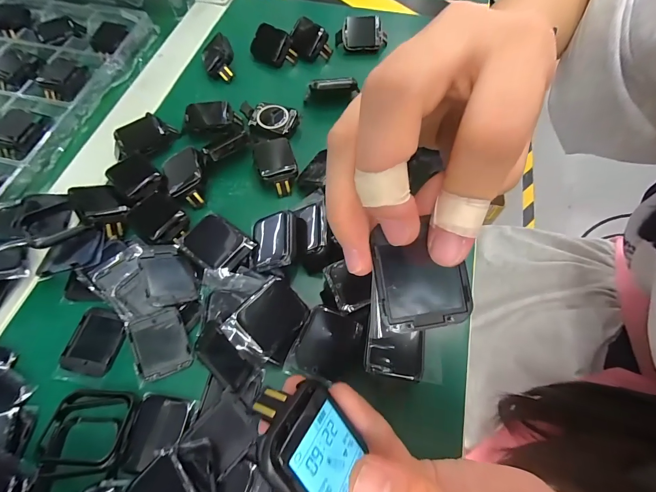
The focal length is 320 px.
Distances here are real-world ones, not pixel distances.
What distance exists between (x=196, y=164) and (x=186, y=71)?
0.133 m

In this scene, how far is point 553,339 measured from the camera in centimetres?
31.1

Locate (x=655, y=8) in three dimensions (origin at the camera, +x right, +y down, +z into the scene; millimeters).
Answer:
(201, -146, 194)

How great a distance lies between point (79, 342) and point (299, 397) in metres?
0.174

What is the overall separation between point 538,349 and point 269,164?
0.319m

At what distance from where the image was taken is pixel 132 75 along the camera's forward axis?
33.0 centimetres

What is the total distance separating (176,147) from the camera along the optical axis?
281mm

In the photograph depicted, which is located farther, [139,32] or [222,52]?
[139,32]

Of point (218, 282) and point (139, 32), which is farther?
point (139, 32)

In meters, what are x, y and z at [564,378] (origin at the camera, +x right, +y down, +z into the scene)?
(0.217, 0.122, 0.292)

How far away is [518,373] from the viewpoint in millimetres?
326

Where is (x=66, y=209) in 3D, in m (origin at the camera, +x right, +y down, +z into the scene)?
(-0.201, -0.028, 0.243)

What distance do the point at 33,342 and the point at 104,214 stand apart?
0.093 metres

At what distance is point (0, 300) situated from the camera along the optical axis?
0.710 feet

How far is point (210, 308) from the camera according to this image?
205 millimetres

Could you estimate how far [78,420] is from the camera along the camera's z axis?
0.186m

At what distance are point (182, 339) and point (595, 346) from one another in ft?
1.142

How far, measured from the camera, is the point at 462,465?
149mm

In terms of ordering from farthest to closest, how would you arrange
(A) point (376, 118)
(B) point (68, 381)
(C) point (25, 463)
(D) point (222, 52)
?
(D) point (222, 52) → (B) point (68, 381) → (C) point (25, 463) → (A) point (376, 118)

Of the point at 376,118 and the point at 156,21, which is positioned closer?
the point at 376,118

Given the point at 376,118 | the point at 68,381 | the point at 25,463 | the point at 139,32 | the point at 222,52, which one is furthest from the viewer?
the point at 139,32

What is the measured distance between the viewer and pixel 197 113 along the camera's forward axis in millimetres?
282

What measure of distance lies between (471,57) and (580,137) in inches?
10.11
